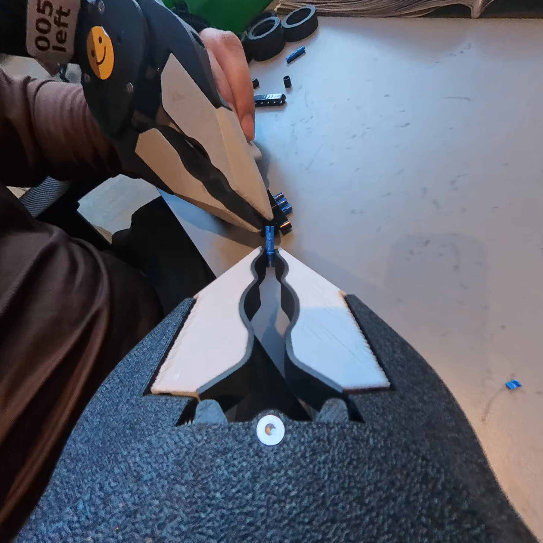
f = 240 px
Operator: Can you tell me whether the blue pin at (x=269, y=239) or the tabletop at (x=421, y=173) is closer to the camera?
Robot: The blue pin
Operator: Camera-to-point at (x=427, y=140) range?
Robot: 179mm
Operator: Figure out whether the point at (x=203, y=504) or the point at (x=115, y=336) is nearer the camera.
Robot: The point at (x=203, y=504)
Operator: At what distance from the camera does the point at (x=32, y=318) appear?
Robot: 197mm
